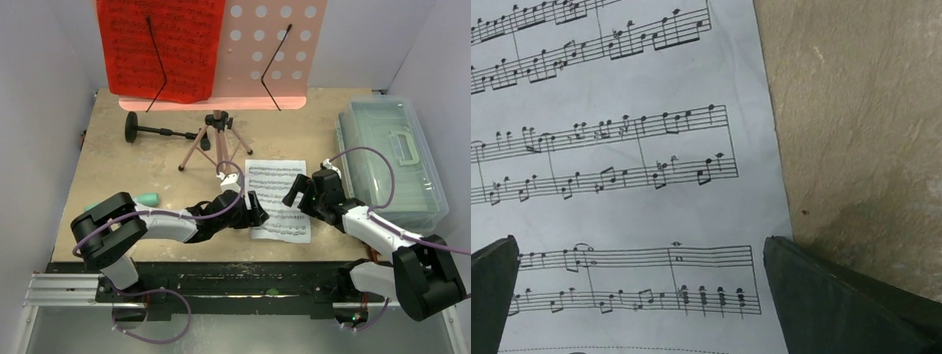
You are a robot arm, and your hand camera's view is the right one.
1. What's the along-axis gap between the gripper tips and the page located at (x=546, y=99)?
6.2cm
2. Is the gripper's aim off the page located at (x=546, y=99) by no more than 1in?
no
